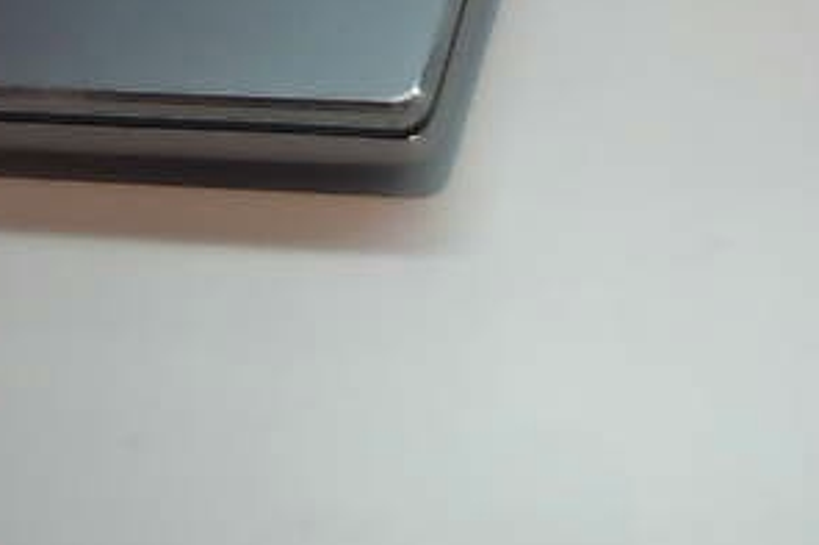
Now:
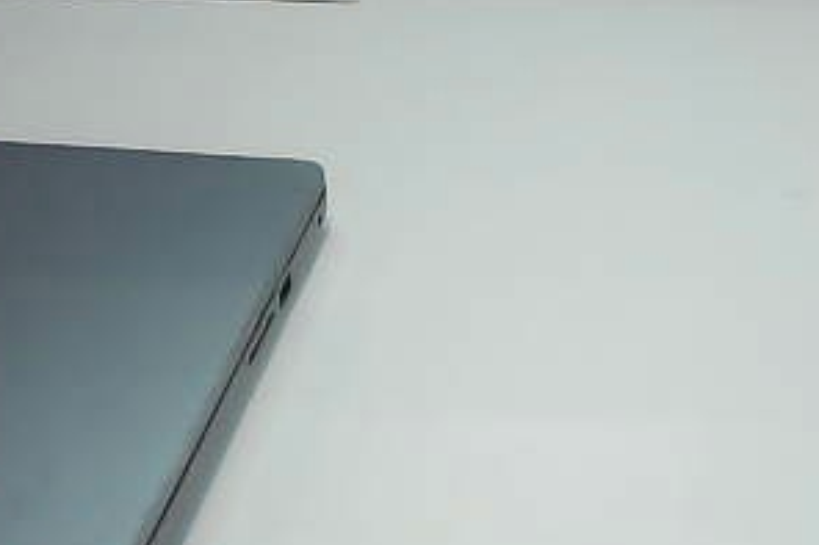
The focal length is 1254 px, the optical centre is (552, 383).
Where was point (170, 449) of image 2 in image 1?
out of view
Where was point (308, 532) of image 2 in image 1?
out of view
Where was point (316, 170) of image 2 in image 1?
out of view
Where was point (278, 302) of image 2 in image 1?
out of view
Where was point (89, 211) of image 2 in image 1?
out of view
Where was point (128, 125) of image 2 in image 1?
out of view
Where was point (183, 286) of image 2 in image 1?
out of view
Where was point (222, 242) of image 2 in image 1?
out of view
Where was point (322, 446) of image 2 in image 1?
out of view
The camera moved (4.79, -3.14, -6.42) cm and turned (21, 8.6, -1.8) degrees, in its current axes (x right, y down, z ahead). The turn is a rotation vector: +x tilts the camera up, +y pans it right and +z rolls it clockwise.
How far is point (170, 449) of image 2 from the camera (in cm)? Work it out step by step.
Match in image 1: out of view, so can't triangulate
Estimated depth ≈ 30.1 cm
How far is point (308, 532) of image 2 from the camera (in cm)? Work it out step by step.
Match in image 1: out of view, so can't triangulate
Estimated depth ≈ 30.6 cm
